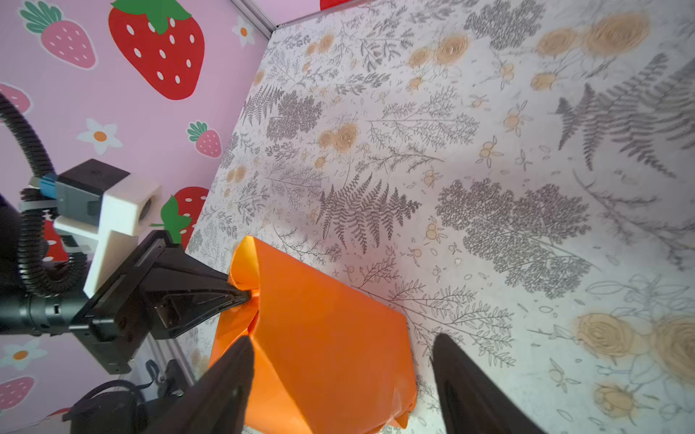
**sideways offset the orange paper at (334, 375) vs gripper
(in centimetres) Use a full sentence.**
The left/right gap between the gripper fingers and the orange paper at (334, 375) measures 0.6cm to the left.

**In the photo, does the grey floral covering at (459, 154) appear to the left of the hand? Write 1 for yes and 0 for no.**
0

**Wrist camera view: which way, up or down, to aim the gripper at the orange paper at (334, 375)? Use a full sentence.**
For pointing at the orange paper at (334, 375), the required shift in the wrist image is down.

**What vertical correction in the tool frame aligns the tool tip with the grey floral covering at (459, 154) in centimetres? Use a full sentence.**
Seen from the wrist camera, the grey floral covering at (459, 154) sits off the gripper axis vertically, at 2.1cm up.

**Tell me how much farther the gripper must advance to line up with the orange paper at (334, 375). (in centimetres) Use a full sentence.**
Ignoring sideways offset, the orange paper at (334, 375) is ahead of the fingertips along the approach axis by 2.5cm.

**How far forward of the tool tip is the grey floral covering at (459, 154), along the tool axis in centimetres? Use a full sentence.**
The axial distance from the jaws to the grey floral covering at (459, 154) is 20.9cm.

